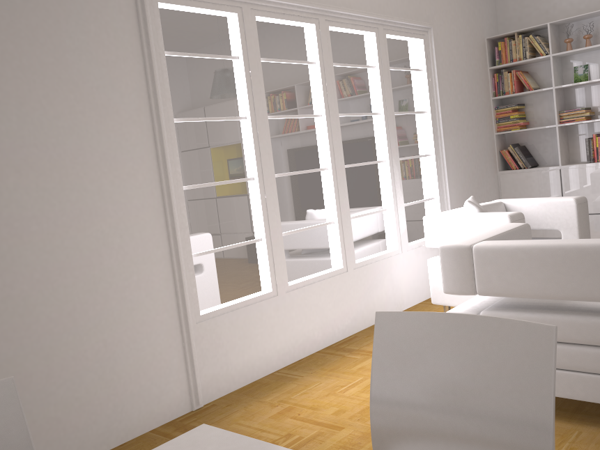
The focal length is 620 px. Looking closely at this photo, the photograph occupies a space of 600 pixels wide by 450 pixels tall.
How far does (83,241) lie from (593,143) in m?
5.25

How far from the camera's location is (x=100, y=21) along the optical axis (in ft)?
10.6

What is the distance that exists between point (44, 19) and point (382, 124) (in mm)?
3008

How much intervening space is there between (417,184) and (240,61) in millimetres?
2339

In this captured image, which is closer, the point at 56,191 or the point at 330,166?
the point at 56,191

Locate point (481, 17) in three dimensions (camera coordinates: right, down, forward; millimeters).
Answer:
(1965, -2242, 6732)

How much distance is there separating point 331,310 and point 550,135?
365 centimetres

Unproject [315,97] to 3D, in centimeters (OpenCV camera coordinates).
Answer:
(11, -96, 463)

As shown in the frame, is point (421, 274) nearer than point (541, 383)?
No

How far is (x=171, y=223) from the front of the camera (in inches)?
138

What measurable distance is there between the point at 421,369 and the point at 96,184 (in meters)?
2.18

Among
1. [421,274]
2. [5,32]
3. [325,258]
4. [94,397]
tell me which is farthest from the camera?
[421,274]

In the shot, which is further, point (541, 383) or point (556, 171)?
point (556, 171)

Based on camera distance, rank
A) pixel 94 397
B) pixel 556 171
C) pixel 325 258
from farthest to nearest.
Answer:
1. pixel 556 171
2. pixel 325 258
3. pixel 94 397

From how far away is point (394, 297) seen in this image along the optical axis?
528 centimetres

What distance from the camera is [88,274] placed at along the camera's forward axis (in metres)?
3.13

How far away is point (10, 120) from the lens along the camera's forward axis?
2.85 meters

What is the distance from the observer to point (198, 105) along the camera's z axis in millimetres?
3779

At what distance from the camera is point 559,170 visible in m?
6.48

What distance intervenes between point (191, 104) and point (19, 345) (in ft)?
5.58

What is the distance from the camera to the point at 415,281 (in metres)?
5.54

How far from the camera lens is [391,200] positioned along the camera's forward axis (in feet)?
17.5

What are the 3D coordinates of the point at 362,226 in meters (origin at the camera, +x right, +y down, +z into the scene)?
(0.50, 0.01, 5.03)
